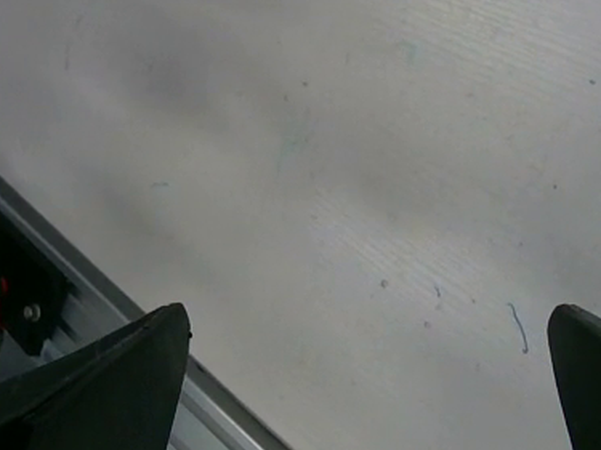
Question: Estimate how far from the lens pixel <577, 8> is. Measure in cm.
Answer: 27.0cm

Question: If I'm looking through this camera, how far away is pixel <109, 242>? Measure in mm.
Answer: 467mm

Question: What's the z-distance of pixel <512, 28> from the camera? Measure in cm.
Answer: 28.8cm

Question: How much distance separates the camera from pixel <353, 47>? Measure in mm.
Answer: 343mm

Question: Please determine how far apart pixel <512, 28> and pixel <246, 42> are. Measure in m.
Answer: 0.168m

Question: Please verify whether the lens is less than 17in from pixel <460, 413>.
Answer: yes

